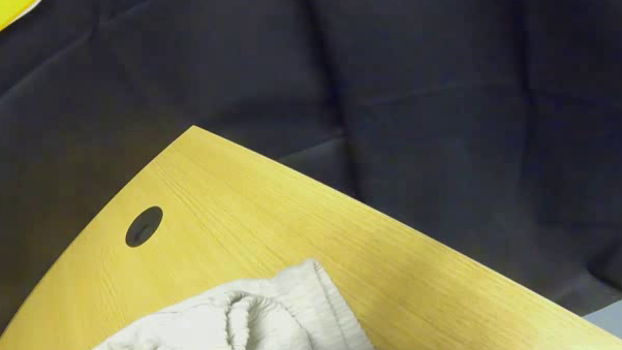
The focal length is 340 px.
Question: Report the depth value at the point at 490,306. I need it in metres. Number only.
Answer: 0.137

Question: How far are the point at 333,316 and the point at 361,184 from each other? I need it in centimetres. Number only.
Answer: 44.1

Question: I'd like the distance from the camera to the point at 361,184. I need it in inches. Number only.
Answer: 22.9

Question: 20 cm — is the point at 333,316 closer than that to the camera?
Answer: Yes

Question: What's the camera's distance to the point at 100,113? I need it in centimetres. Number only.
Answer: 34.2

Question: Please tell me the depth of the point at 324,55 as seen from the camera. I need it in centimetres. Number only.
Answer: 43.9

